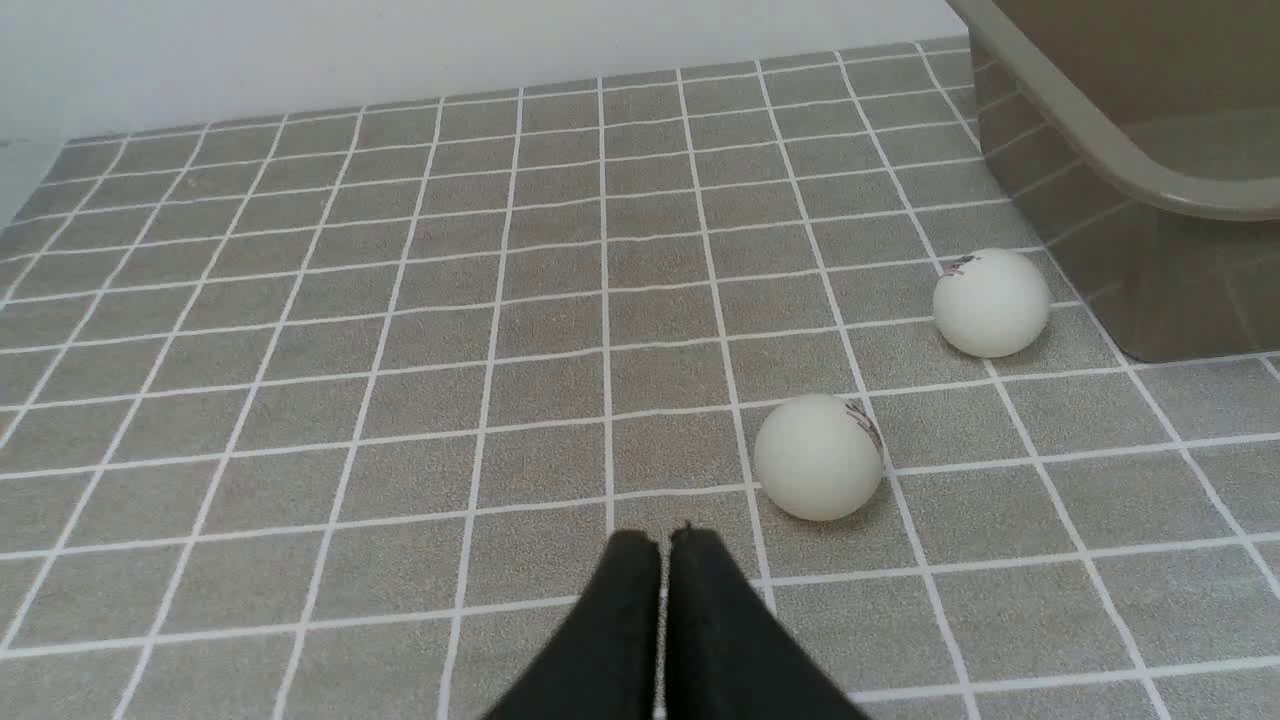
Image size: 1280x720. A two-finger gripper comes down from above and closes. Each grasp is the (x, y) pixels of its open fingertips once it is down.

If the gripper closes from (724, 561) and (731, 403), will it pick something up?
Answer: No

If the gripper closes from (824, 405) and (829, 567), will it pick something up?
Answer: Yes

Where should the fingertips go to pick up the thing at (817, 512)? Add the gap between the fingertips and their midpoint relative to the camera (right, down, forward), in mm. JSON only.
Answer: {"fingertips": [[734, 492], [899, 468]], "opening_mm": 55, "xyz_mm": [56, 36, 295]}

